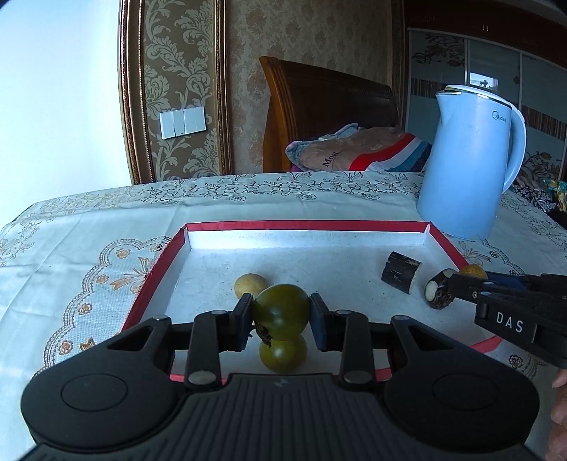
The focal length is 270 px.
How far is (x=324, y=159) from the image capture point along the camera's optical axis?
1020mm

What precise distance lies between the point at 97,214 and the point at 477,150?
2.117 feet

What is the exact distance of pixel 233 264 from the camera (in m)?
0.297

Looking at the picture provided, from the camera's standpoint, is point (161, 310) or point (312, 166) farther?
point (312, 166)

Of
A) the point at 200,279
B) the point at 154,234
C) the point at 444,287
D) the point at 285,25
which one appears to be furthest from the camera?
the point at 285,25

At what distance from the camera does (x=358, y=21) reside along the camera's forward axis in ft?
4.824

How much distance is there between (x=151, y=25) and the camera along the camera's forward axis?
1.833ft

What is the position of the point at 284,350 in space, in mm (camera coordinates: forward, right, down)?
(170, 3, 78)

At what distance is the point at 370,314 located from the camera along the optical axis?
23.1 cm

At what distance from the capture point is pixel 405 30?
235.0cm

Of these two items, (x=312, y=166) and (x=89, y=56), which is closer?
(x=89, y=56)

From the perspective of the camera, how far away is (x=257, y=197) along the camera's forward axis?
0.460 metres

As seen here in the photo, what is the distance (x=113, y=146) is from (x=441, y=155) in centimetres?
84.4

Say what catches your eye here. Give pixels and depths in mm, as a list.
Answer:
- white floor [331,272]: 284 mm
- white switch panel [183,122]: 807 mm
- round dark-green fruit [281,311]: 134 mm
- small pale-yellow round fruit [250,284]: 235 mm
- tabletop [89,248]: 318 mm
- folded striped blanket [361,149]: 1156 mm

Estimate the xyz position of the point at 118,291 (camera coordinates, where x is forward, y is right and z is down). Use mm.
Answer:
(251, -179, 61)

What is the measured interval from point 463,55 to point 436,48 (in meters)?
0.379

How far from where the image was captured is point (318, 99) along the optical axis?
1258 mm

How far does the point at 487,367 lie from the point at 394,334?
0.126 feet
